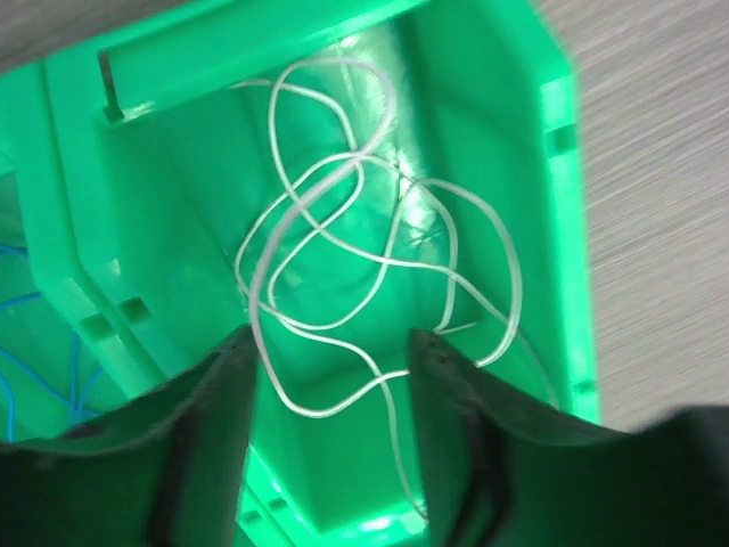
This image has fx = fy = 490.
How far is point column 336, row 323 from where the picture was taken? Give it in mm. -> Estimated at 230 millimetres.
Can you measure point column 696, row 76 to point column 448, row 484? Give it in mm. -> Somewhere around 205 millimetres.
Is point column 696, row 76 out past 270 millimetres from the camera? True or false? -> False.
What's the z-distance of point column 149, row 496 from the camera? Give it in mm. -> 60 millimetres or so.
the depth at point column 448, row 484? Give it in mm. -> That's 95 millimetres.
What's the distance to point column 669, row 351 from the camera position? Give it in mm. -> That's 291 millimetres.
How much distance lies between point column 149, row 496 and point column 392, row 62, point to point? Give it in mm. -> Roughly 162 millimetres in a straight line.
